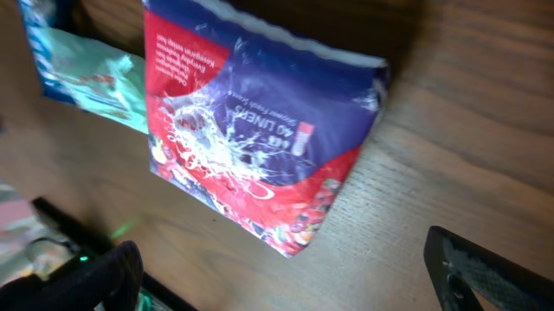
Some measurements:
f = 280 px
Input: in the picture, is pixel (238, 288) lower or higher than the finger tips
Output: lower
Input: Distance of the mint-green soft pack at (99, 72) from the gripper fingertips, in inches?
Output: 8.5 inches
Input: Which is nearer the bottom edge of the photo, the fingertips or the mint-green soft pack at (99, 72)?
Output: the fingertips
